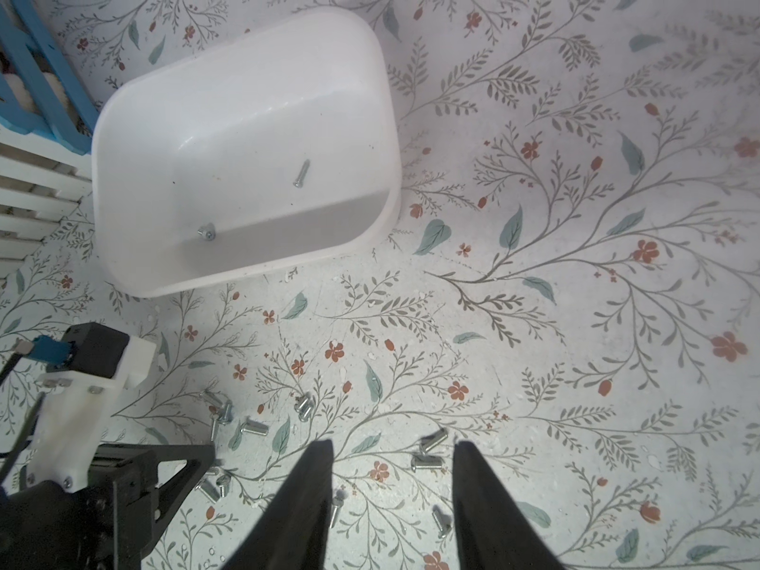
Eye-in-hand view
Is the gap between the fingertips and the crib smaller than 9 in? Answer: No
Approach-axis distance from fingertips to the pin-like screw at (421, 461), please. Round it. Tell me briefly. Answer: It's 4 in.
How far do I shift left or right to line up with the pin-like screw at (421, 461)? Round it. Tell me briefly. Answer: Maybe 1 in to the right.
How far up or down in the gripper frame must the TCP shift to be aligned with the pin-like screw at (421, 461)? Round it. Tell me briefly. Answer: Shift 6 in down to line up.
